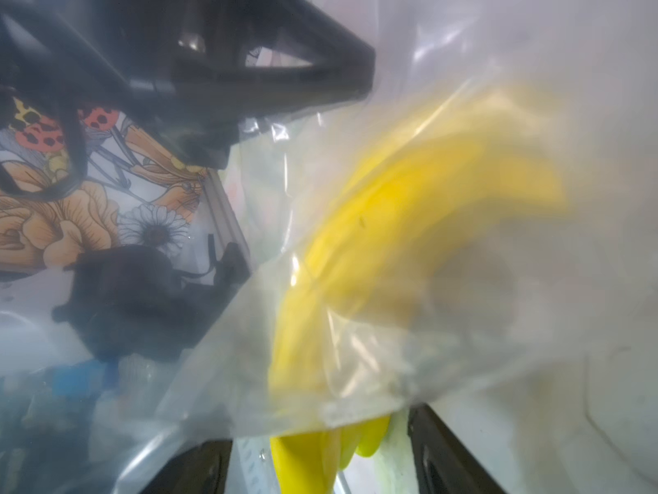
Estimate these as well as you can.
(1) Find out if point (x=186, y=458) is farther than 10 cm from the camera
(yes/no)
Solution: No.
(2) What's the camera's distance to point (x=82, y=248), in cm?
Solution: Roughly 48.2 cm.
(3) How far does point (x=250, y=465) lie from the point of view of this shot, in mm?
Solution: It's about 256 mm away.
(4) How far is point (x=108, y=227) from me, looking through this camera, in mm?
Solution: About 491 mm from the camera.
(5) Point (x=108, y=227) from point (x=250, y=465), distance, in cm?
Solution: My estimate is 46.0 cm.
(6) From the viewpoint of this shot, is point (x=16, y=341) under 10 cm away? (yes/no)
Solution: No.
